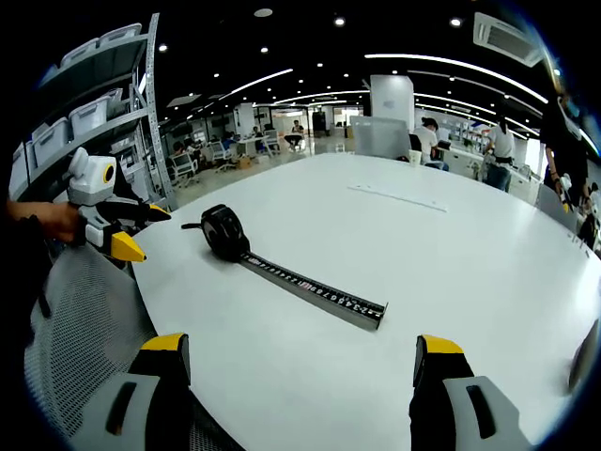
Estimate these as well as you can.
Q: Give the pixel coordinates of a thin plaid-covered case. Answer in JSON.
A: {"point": null}
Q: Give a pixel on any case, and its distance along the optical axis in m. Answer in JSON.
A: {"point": [226, 232], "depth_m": 0.29}
